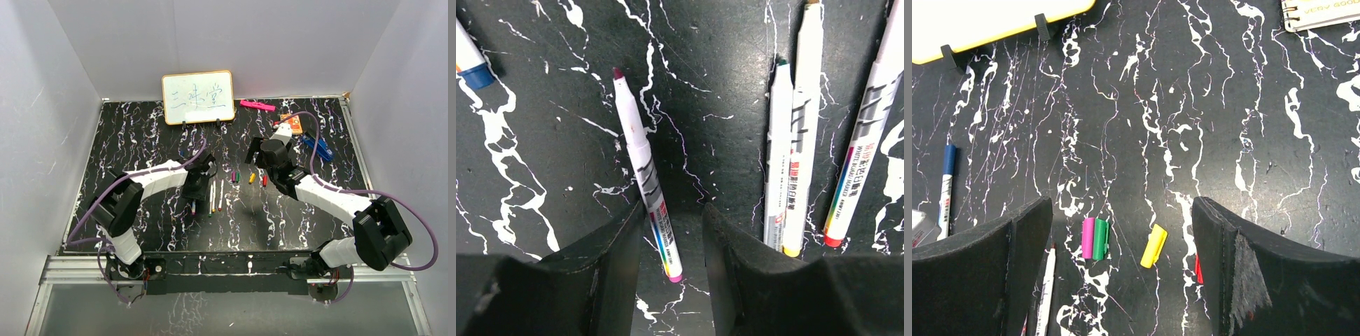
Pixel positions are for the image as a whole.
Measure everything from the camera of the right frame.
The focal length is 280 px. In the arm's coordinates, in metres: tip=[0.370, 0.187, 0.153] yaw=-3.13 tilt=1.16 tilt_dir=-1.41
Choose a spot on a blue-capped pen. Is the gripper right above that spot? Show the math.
Blue-capped pen: pixel (945, 183)
Going straight down, the gripper lands at: (1169, 220)
Error right in the image ≈ -0.289 m
Error up in the image ≈ 0.054 m
Image right, in the arm's axes = (cos(yaw), sin(yaw)) = (cos(-3.13), sin(-3.13)) = (-1.000, -0.012)
Image up, in the arm's axes = (-sin(yaw), cos(yaw)) = (0.012, -1.000)
Move = error right * image right + error up * image up = -0.289 * (-1.000, -0.012) + 0.054 * (0.012, -1.000) = (0.290, -0.051) m
Target = tip + move = (0.370, 0.187) + (0.290, -0.051) = (0.660, 0.136) m
Distance to move = sqrt(0.290^2 + (-0.051)^2) = 0.294 m
Lined up (within 0.02 m)? 0.294 >= 0.02, so no
